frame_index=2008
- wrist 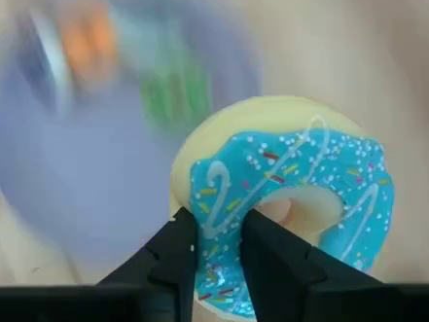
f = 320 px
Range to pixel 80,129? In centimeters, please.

22.1

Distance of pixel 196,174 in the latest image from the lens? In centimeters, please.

9.6

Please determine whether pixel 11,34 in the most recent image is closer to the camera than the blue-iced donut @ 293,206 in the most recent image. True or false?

false

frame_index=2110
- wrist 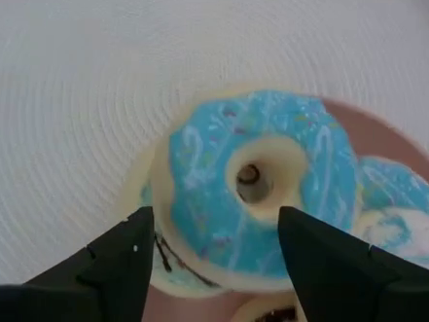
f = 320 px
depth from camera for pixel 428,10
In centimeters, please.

23.2

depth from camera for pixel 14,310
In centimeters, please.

3.4

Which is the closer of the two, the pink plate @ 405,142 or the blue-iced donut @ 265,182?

blue-iced donut

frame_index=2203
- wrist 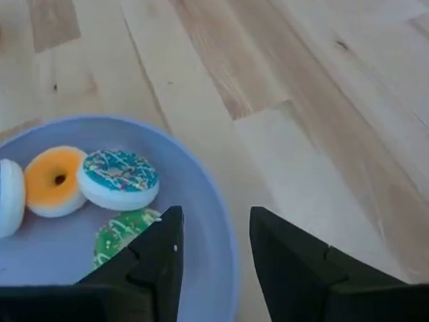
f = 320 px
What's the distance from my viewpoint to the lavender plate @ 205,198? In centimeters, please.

18.3

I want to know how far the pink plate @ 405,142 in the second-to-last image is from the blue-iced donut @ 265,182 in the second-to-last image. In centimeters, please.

12.2

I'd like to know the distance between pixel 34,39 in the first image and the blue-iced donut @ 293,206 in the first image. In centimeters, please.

22.1

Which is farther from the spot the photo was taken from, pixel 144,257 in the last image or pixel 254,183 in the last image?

pixel 254,183 in the last image

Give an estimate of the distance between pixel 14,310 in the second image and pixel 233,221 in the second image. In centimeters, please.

8.3

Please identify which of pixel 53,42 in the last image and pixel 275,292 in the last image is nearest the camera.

pixel 275,292 in the last image

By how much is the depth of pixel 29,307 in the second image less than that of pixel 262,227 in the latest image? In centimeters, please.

5.8

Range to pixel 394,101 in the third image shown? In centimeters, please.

22.4

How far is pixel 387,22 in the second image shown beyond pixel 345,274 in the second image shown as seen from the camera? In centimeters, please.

15.5

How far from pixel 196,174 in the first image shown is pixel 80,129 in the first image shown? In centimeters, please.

15.7

